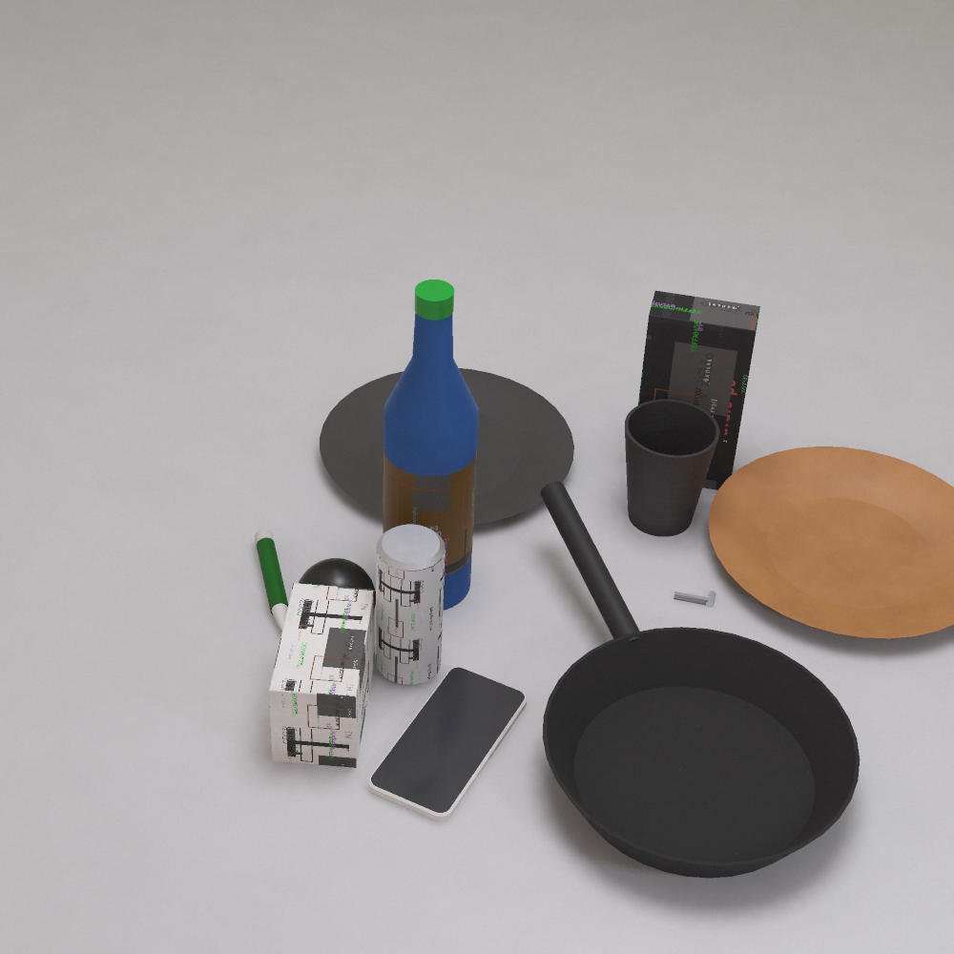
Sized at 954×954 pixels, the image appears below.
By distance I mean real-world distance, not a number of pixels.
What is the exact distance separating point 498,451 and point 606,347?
21.3 cm

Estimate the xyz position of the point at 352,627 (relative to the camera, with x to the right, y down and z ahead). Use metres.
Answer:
(-0.096, 0.116, 1.362)

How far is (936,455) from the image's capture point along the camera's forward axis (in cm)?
168.6

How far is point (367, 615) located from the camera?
1.372 metres

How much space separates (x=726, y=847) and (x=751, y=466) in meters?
0.436

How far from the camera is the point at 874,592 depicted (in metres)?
1.527

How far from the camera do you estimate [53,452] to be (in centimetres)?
163.8

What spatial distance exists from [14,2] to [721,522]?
1.349 m

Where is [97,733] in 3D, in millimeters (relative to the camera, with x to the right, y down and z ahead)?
(-296, 200, 1374)

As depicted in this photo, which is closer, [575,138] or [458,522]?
[458,522]

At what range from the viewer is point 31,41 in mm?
2286

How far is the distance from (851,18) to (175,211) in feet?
3.377

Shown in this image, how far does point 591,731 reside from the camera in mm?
1390

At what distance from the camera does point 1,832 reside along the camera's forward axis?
4.251ft

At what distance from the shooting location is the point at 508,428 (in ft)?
5.530

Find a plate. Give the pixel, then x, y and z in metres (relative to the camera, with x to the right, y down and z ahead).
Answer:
(840, 540), at (0.327, 0.057, 1.579)

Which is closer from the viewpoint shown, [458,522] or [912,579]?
[458,522]

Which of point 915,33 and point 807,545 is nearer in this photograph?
point 807,545

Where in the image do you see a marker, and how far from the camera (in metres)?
(272,575), 1.497 metres
